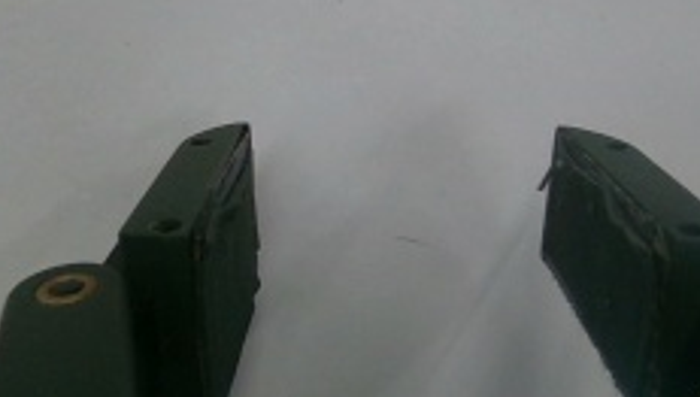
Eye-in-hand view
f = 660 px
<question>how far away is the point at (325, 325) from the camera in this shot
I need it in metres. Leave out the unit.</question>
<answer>0.113</answer>
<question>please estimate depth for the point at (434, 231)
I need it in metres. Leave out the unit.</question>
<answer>0.121</answer>
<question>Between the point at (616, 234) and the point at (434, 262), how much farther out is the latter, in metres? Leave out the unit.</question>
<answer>0.036</answer>
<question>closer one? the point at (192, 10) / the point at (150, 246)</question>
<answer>point at (150, 246)</answer>
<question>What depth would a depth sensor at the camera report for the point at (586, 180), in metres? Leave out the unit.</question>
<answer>0.092</answer>
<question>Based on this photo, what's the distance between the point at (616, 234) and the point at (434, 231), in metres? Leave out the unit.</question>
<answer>0.042</answer>
